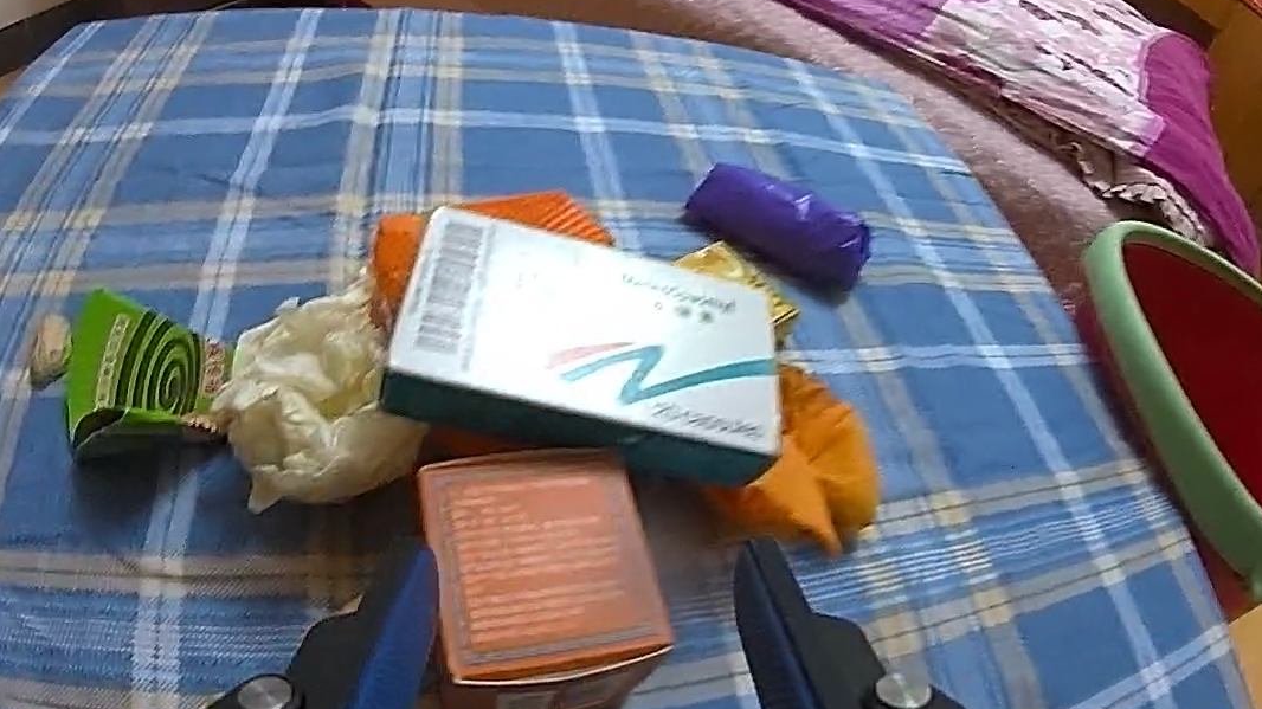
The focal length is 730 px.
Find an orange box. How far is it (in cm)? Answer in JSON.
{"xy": [554, 618], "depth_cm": 13.3}
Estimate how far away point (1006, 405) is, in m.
0.260
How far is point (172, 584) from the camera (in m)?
0.161
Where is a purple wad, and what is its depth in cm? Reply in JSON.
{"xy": [758, 212], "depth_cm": 28.2}
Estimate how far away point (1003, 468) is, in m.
0.237
